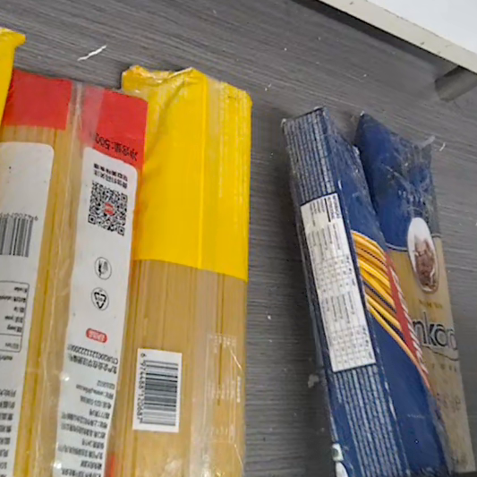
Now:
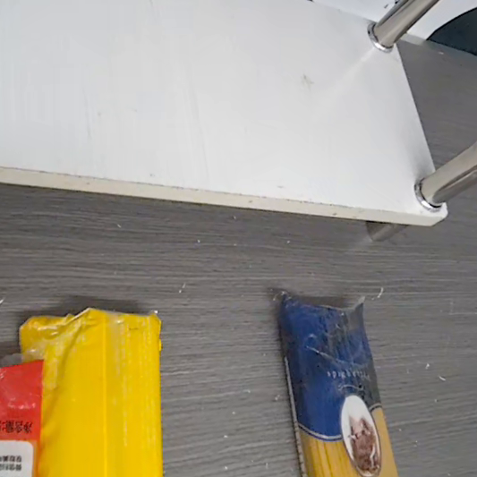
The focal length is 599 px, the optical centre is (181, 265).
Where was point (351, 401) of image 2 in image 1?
[417, 222]
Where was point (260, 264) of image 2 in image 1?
[339, 88]
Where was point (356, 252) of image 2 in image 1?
[424, 105]
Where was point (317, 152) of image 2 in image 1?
out of view
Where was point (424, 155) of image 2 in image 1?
out of view
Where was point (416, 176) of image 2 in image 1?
out of view
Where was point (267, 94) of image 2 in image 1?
out of view
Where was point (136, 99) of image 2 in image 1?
out of view
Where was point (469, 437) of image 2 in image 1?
out of view
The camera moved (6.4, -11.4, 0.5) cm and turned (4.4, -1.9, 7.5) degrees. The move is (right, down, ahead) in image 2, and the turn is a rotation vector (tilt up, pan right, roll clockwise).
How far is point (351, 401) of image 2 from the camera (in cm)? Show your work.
Same point in image 1: (417, 222)
Lens distortion: small, but non-square pixels can throw off triangulation
Depth by eye ≈ 44.2 cm
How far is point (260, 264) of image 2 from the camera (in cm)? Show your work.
Same point in image 1: (339, 88)
Lens distortion: small, but non-square pixels can throw off triangulation
Depth by eye ≈ 49.0 cm
